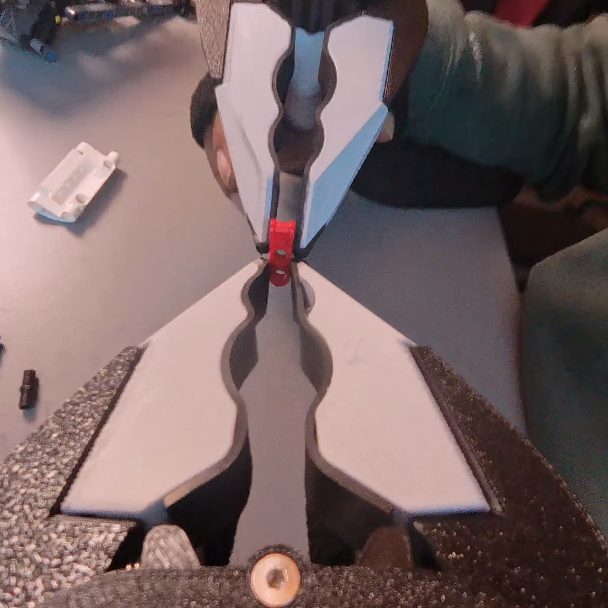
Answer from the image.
Q1. I need to know which is nearer the camera, the spot at column 412, row 413 or the spot at column 73, row 25.
A1. The spot at column 412, row 413

Q2. Need the farther of the spot at column 258, row 295 and the spot at column 198, row 434 from the camera.
A2. The spot at column 258, row 295

Q3. The spot at column 322, row 336 nearer to the lens than the spot at column 202, row 471? Yes or no?
A3. No

Q4. Depth estimate for the spot at column 295, row 371, please.
A4. About 8.6 in

Q5. how far apart the spot at column 295, row 371 and the spot at column 412, row 413
A5. About 5.5 in

Q6. If you stretched a string from the spot at column 202, row 471 straight to the spot at column 198, row 434, how long would it be?
A6. About 0.3 in

Q7. Distance from the spot at column 258, row 295 to the spot at column 322, row 336?
A7. About 1.0 in

